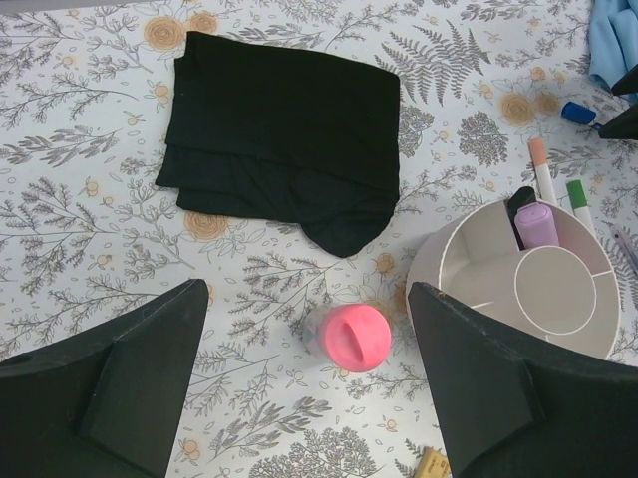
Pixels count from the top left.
Distance, point [260, 435] to point [562, 216] in centimeters? Answer: 30.7 cm.
How far from point [397, 440] is point [134, 271] in centimeters? Answer: 27.9 cm.
Depth to point [260, 435], please. In centimeters, please. Answer: 33.3 cm.
